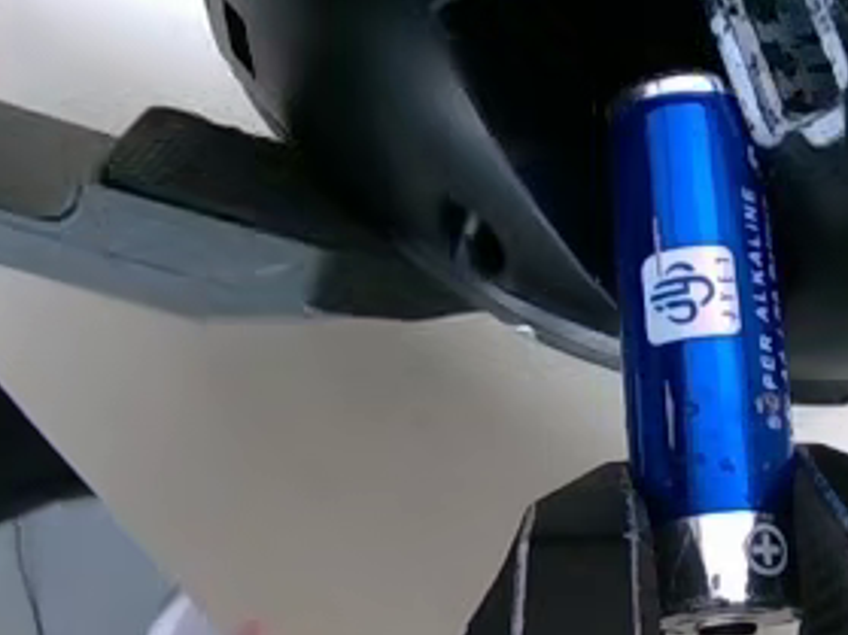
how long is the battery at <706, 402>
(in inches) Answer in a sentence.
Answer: Physically, the battery at <706, 402> is about 1.9 in in length.
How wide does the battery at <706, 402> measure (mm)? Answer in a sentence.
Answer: The battery at <706, 402> has a width of 14 mm.
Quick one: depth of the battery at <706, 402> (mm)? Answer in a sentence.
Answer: Relative to the camera, the battery at <706, 402> sits at a depth of 96 mm.
